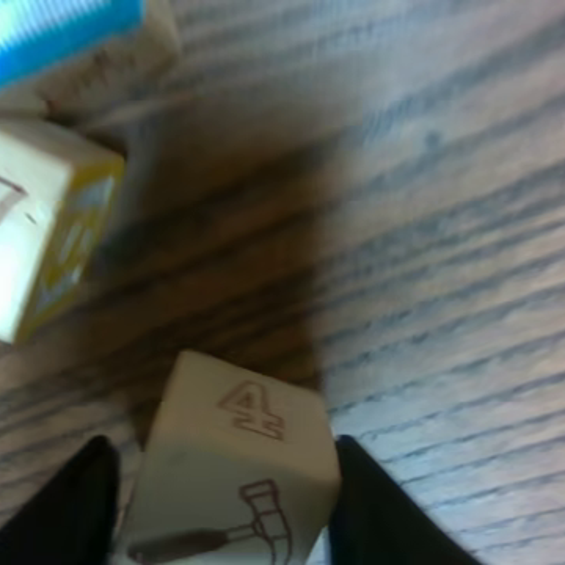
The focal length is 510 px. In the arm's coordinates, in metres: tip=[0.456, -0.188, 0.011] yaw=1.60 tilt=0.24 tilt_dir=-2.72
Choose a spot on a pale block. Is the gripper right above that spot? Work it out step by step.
Pale block: pixel (25, 55)
Spot straight below the gripper: (208, 463)
Error right in the picture ≈ -0.021 m
Error up in the picture ≈ 0.068 m
Picture right, in the arm's axes = (cos(yaw), sin(yaw)) = (cos(1.60), sin(1.60)) = (-0.029, 1.000)
Picture up, in the arm's axes = (-sin(yaw), cos(yaw)) = (-1.000, -0.029)
Move = error right * picture right + error up * picture up = -0.021 * (-0.029, 1.000) + 0.068 * (-1.000, -0.029) = (-0.067, -0.023) m
New position = tip + move = (0.456, -0.188) + (-0.067, -0.023) = (0.389, -0.211) m
Distance to move = sqrt((-0.067)^2 + (-0.023)^2) = 0.071 m
Lined up (within 0.02 m)? 0.071 >= 0.02, so no
